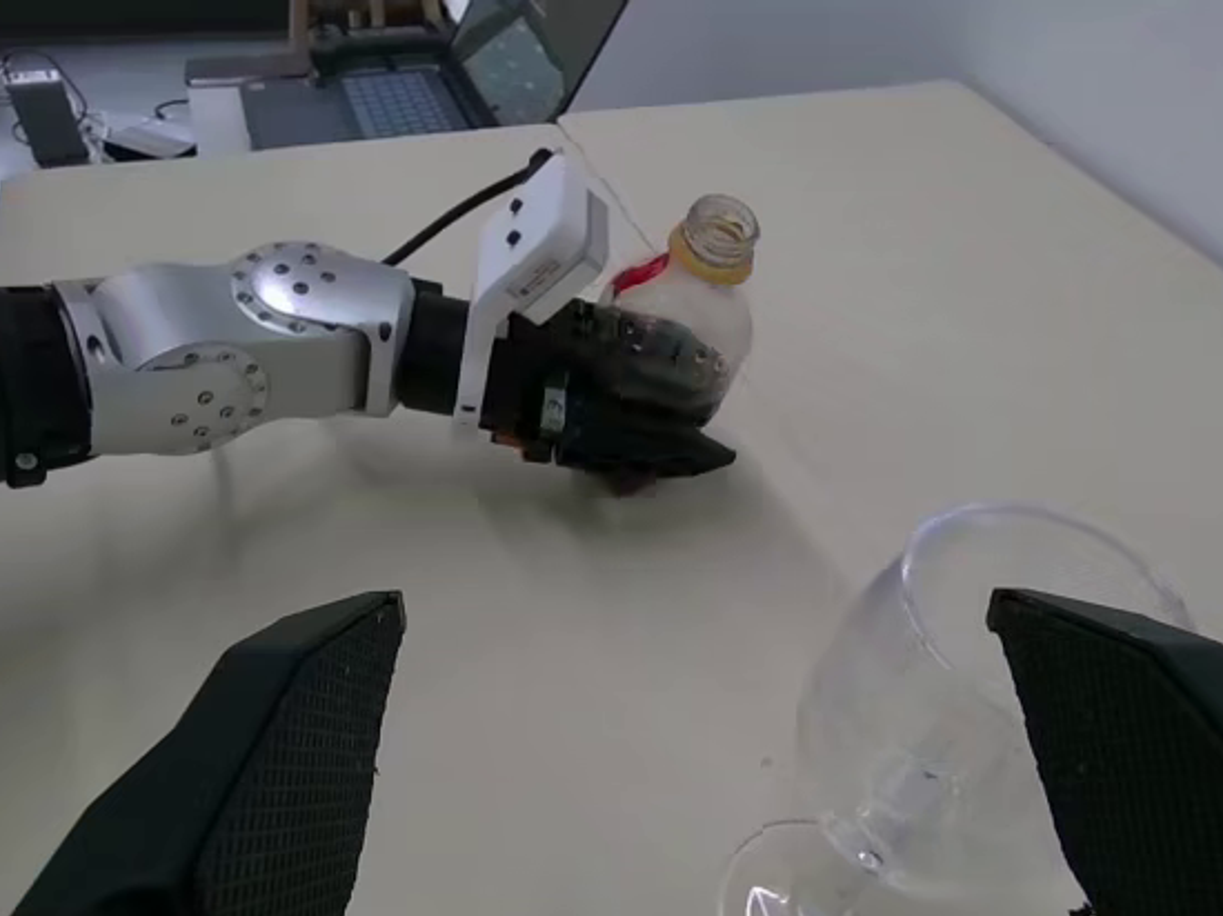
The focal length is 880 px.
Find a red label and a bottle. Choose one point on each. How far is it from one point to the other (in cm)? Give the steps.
Red label: at (652, 267), depth ≈ 36.3 cm
Bottle: at (681, 301), depth ≈ 36.1 cm
Difference in the image plane ≈ 1.9 cm
Depth difference = 36.3 - 36.1 = 0.2 cm
Total distance = sqrt(difference in the image plane^2 + depth difference^2) = sqrt(1.9^2 + 0.2^2) = 1.9 cm
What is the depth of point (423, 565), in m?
0.394
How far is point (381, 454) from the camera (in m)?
0.437
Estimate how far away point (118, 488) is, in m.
0.411
